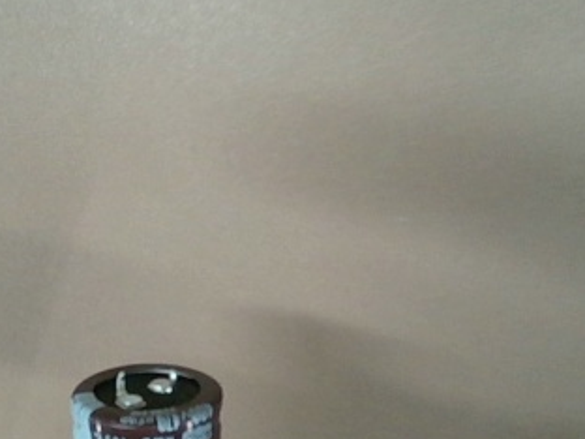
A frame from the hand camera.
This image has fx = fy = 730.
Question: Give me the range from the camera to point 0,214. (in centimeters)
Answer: It's roughly 23.3cm from the lens.

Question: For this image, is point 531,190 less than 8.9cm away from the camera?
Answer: no

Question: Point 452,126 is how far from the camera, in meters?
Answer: It's roughly 0.213m from the lens.

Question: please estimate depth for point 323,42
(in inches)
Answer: It's roughly 8.3in from the lens.

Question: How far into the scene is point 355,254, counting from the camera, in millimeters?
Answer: 223mm.

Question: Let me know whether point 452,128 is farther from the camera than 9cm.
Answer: yes

